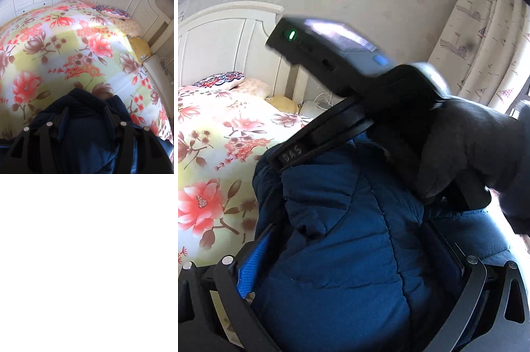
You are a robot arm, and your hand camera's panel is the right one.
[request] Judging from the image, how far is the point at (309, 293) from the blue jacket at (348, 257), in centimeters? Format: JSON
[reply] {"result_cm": 2.6}
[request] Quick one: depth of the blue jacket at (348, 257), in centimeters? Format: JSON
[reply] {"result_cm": 7.5}
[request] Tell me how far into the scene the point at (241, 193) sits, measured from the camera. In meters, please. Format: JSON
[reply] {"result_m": 0.160}
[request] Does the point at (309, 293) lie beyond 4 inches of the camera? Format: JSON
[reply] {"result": false}
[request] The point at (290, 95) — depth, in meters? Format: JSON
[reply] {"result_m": 0.936}
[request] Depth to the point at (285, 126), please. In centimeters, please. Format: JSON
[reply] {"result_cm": 31.5}
